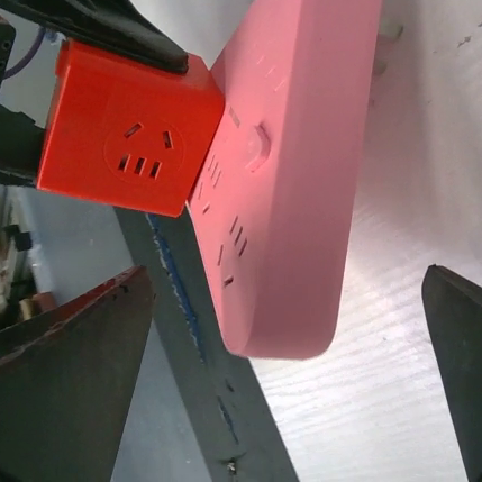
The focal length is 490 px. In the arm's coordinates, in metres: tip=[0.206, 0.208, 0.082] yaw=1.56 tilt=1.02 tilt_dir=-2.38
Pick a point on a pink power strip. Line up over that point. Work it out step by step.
Pink power strip: at (274, 190)
Spot straight below the gripper: (289, 274)
Error right in the picture ≈ -0.002 m
Error up in the picture ≈ 0.026 m
Picture right, in the arm's axes = (cos(yaw), sin(yaw)) = (cos(1.56), sin(1.56)) = (0.011, 1.000)
Picture up, in the arm's axes = (-sin(yaw), cos(yaw)) = (-1.000, 0.011)
Move = error right × picture right + error up × picture up = -0.002 × (0.011, 1.000) + 0.026 × (-1.000, 0.011) = (-0.026, -0.002) m
Target = tip + move = (0.206, 0.208) + (-0.026, -0.002) = (0.180, 0.206) m
Length of the move = √((-0.026)² + (-0.002)²) = 0.026 m
Already lined up (within 0.02 m)? 0.026 ≥ 0.02, so no
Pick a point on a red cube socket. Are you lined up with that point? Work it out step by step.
Red cube socket: at (136, 114)
Spot straight below the gripper: (289, 274)
Error right in the picture ≈ -0.072 m
Error up in the picture ≈ 0.048 m
Picture right, in the arm's axes = (cos(yaw), sin(yaw)) = (cos(1.56), sin(1.56)) = (0.011, 1.000)
Picture up, in the arm's axes = (-sin(yaw), cos(yaw)) = (-1.000, 0.011)
Move = error right × picture right + error up × picture up = -0.072 × (0.011, 1.000) + 0.048 × (-1.000, 0.011) = (-0.049, -0.071) m
Target = tip + move = (0.206, 0.208) + (-0.049, -0.071) = (0.157, 0.137) m
Length of the move = √((-0.049)² + (-0.071)²) = 0.086 m
Lined up (within 0.02 m)? 0.086 ≥ 0.02, so no
